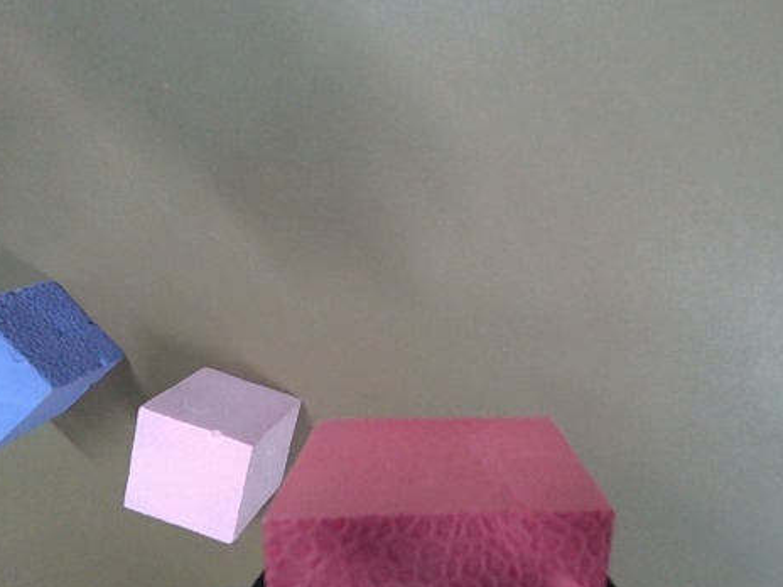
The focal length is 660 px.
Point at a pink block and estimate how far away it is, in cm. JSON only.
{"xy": [206, 456], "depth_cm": 31.8}
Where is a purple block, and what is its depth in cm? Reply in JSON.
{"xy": [22, 361], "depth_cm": 32.2}
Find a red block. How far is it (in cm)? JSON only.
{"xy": [434, 567], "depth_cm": 10.7}
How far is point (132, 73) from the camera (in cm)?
33.3
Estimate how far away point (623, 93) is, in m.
0.312
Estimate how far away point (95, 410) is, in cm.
39.1
